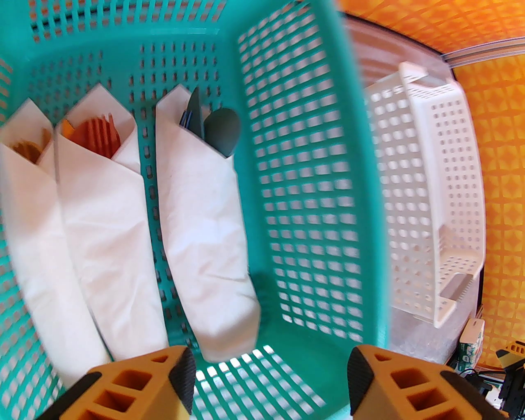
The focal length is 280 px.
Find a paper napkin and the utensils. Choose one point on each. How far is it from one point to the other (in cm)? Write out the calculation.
Paper napkin: pixel (202, 229), depth ≈ 17.6 cm
Utensils: pixel (221, 131), depth ≈ 17.8 cm
Gap across the image ≈ 6.7 cm
Depth gap = 17.8 - 17.6 = 0.2 cm
Total distance = √(gap across the image² + depth gap²) = √(6.7² + 0.2²) = 6.7 cm
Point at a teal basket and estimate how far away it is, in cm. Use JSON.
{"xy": [303, 163], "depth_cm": 18.2}
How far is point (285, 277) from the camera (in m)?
0.217
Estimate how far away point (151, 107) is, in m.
0.183
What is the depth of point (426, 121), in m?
0.367
